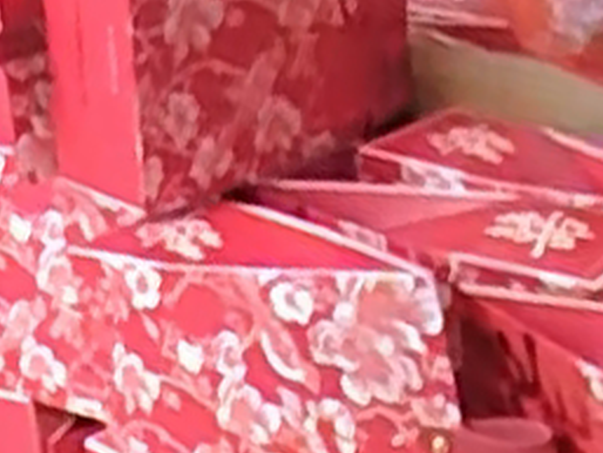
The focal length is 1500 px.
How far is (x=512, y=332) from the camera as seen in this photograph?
1.748 ft

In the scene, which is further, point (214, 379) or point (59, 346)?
point (59, 346)

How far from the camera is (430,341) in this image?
546 millimetres

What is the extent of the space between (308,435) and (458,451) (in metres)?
0.07

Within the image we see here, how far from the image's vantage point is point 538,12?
647 millimetres

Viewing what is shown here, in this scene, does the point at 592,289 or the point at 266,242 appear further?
the point at 266,242

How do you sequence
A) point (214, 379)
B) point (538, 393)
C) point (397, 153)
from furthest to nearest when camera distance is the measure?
point (397, 153) → point (214, 379) → point (538, 393)

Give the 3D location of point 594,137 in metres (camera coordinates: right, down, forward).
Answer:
(0.130, -0.040, 0.687)

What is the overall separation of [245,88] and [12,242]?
0.562 feet

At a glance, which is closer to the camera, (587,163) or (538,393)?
(538,393)

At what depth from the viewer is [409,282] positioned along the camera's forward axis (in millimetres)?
542

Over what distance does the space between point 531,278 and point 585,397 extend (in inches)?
3.14

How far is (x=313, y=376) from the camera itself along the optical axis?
22.88 inches

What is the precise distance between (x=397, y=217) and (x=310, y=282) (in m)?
0.10

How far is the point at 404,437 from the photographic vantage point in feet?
1.87

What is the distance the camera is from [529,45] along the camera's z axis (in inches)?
27.26

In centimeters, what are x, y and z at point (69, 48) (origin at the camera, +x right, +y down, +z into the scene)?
(-9.8, -7.5, 62.8)

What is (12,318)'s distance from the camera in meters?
0.78

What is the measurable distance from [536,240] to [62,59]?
8.33 inches

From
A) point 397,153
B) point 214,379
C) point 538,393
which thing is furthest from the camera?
point 397,153

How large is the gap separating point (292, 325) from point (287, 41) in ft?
0.49

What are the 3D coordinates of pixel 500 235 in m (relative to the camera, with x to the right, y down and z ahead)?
(0.079, 0.004, 0.611)

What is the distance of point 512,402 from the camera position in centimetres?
55.6
